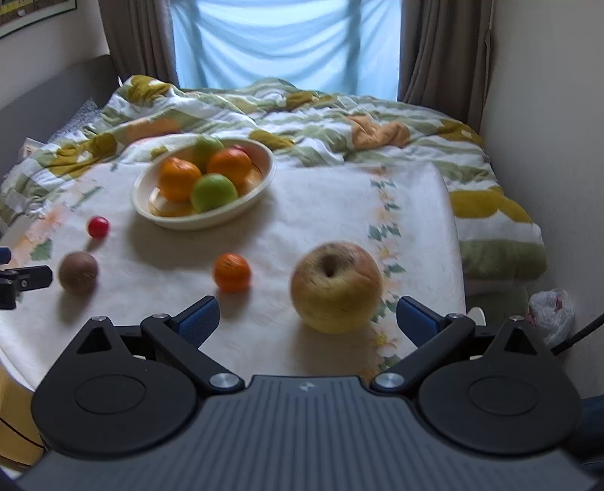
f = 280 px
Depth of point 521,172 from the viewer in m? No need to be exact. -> 0.74
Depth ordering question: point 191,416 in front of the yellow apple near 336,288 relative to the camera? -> yes
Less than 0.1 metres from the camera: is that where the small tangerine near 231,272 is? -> no
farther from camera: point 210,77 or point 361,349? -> point 210,77
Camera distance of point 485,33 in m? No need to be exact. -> 0.79
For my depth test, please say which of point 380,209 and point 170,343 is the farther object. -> point 380,209
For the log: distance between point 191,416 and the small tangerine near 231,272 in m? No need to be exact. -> 0.19
